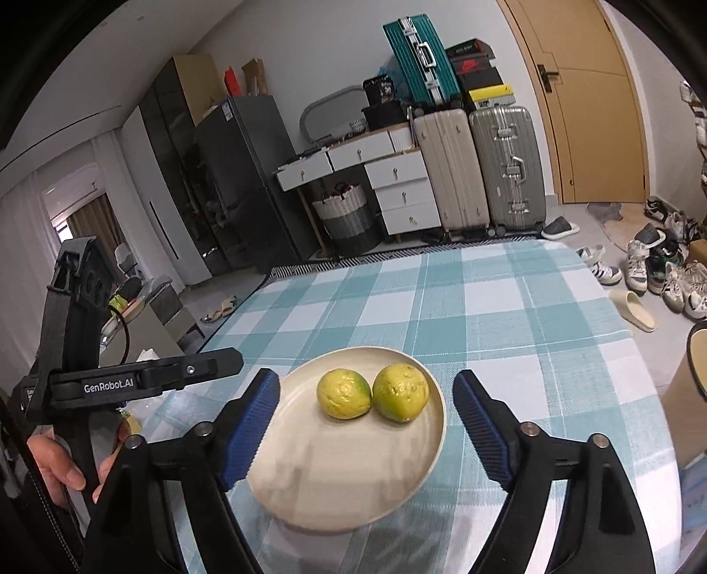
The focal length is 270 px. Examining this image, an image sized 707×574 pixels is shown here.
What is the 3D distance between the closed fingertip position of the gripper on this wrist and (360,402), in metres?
0.113

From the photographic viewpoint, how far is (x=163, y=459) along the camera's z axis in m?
0.056

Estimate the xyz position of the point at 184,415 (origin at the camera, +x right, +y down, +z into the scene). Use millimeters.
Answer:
(-283, 172, 328)

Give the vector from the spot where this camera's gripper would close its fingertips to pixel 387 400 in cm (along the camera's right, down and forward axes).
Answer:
(1.6, 4.0, 8.0)

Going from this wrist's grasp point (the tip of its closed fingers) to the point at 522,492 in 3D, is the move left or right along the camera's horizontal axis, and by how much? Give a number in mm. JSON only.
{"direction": "right", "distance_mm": 39}

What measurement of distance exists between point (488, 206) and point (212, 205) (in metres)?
2.331

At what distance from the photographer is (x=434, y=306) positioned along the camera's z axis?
35.9 centimetres

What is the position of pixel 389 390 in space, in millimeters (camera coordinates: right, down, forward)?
(19, 68, 210)

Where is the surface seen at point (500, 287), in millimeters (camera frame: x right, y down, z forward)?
(185, -25, 341)

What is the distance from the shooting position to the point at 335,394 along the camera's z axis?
230mm

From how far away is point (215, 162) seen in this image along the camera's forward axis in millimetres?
1718

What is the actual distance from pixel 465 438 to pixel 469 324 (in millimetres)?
147

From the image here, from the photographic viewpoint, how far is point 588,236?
3.723 ft

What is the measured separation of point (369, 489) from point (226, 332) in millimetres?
447

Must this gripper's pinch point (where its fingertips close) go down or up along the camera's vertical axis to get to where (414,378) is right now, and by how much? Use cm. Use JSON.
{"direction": "down", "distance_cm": 2.4}

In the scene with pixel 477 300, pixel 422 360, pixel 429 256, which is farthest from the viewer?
pixel 429 256

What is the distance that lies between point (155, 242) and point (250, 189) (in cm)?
202.2

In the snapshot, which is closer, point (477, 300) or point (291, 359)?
point (477, 300)

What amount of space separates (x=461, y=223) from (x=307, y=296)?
4.249 ft

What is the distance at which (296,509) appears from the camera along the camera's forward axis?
0.568 feet

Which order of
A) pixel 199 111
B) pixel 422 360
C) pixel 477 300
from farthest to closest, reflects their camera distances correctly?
pixel 199 111 → pixel 477 300 → pixel 422 360

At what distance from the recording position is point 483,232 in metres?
1.475

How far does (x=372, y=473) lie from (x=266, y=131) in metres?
2.261

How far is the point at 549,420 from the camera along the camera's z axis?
17.4 cm

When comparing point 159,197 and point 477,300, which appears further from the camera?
point 159,197

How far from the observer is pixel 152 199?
2.302 meters

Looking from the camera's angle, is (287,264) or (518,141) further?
(287,264)
